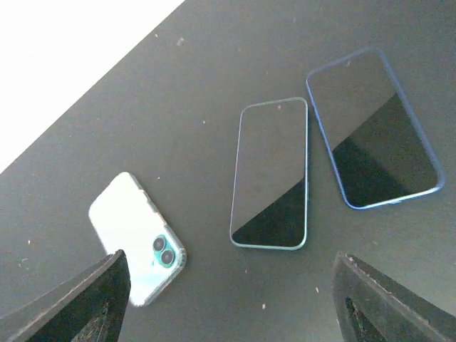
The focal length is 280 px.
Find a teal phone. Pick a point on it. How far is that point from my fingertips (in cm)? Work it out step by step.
Where the fingertips would meet: pixel (230, 269), depth ≈ 9.6 cm
Teal phone: pixel (269, 192), depth ≈ 26.0 cm
Ahead = object depth − fingertip depth = 26.0 − 9.6 = 16.4 cm
Right of the fingertips ≈ 3.7 cm
Down from the fingertips ≈ -1.5 cm
Total distance = √(ahead² + right² + down²) = √(16.4² + 3.7² + (-1.5)²) = 16.9 cm
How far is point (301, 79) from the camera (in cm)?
29.5
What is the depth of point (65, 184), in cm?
40.8
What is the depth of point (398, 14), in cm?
27.3
